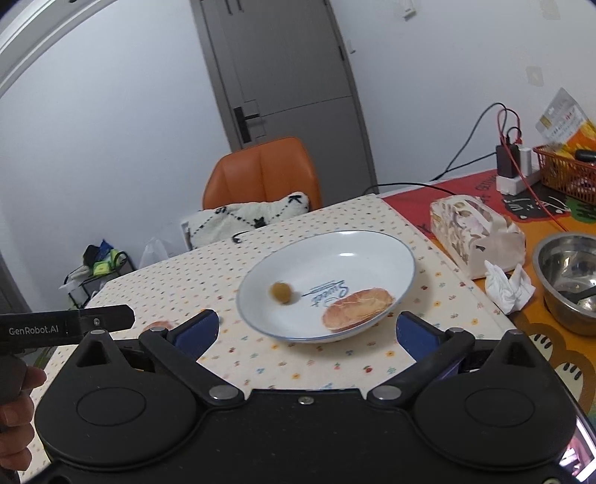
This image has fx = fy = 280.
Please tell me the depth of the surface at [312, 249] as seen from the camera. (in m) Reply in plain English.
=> The camera sees the surface at [312, 249] at a depth of 0.402 m.
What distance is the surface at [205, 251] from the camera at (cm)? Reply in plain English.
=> The surface at [205, 251] sits 59.4 cm from the camera.
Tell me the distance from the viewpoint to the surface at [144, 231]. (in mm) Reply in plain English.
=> The range from the camera to the surface at [144, 231] is 1766 mm.
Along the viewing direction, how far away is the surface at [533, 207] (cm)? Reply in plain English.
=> In this image, the depth of the surface at [533, 207] is roughly 38.7 cm.
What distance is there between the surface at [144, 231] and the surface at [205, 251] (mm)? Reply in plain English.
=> The distance separating the surface at [144, 231] and the surface at [205, 251] is roughly 1506 mm.
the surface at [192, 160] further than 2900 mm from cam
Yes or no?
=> no
